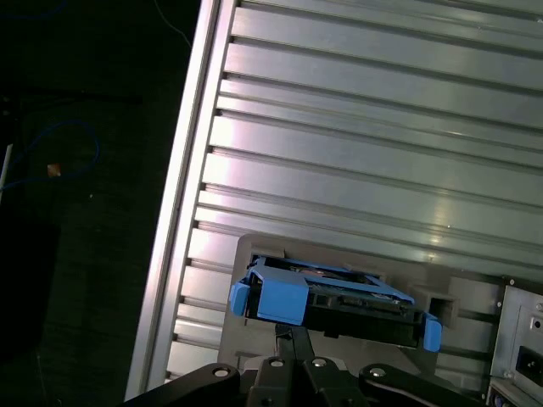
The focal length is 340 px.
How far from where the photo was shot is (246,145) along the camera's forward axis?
35.1 cm

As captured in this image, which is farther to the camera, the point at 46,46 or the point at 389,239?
the point at 46,46

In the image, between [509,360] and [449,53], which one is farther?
[449,53]

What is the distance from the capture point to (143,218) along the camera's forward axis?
1.174 meters

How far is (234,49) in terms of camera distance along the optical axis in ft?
1.158

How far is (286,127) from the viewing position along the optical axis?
0.350 m

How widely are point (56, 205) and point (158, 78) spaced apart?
0.579 meters

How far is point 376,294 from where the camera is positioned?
0.218m

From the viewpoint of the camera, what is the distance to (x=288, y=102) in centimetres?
35.1

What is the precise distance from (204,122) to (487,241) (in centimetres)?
31.9

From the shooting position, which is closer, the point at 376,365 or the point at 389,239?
the point at 376,365

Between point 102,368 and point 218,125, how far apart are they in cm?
116.7

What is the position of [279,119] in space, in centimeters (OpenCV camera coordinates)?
(0.8, -9.3, 35.1)

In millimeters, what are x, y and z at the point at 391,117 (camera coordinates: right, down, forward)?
(125, -94, 349)

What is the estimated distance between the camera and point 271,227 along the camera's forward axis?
34.8cm

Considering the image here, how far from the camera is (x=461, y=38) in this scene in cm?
34.8

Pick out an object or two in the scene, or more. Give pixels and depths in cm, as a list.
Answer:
- disk (335, 298): 19.2 cm

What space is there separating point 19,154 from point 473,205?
140.6cm
